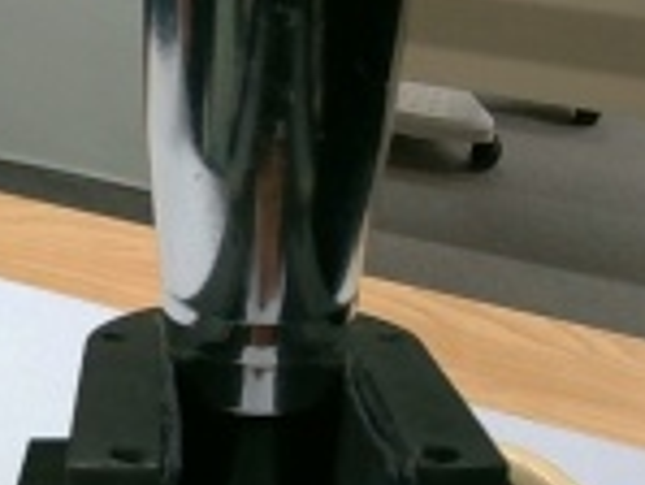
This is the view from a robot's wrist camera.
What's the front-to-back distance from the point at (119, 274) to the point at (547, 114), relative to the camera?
About 168.3 cm.

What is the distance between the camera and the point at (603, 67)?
About 130.1 cm.

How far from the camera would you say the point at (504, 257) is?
About 158.7 cm.

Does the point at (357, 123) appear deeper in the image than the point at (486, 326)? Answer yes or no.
No.

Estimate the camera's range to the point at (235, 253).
About 7.7 cm.

